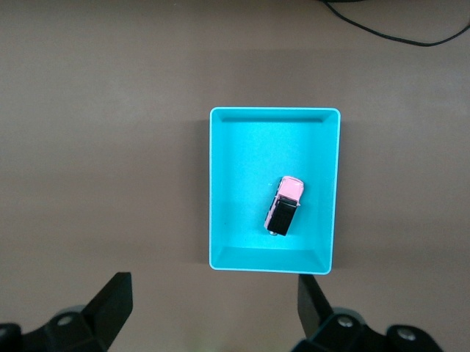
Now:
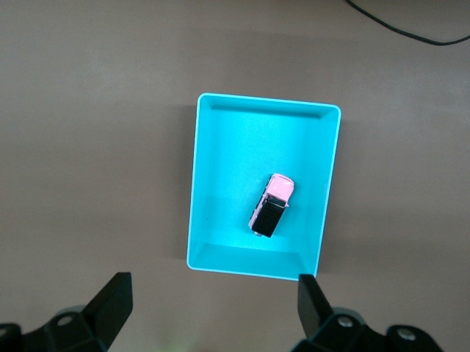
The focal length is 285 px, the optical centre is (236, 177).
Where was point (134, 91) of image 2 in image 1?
[151, 111]
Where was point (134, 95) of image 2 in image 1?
[151, 115]
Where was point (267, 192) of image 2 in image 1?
[279, 193]
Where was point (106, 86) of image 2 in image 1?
[126, 109]
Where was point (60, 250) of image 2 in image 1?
[92, 262]
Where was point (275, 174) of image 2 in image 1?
[285, 177]
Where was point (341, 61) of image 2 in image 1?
[338, 69]
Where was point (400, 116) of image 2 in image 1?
[397, 114]
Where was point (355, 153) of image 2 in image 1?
[359, 151]
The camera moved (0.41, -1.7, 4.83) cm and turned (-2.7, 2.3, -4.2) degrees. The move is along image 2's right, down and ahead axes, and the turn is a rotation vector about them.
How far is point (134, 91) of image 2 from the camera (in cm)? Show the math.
Match in image 1: (151, 111)
Lens distortion: small
Without the rotation = (151, 111) rotated by (2.7, -2.3, 4.2) degrees = (143, 89)
Shift in x = 143 - 134 = 9 px, too small to triangulate
Estimated depth ≈ 57.7 cm
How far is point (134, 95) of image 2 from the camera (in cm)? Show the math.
Match in image 1: (151, 115)
Lens distortion: small
Without the rotation = (151, 115) rotated by (2.7, -2.3, 4.2) degrees = (143, 93)
Shift in x = 143 - 134 = 9 px, too small to triangulate
Estimated depth ≈ 57.8 cm
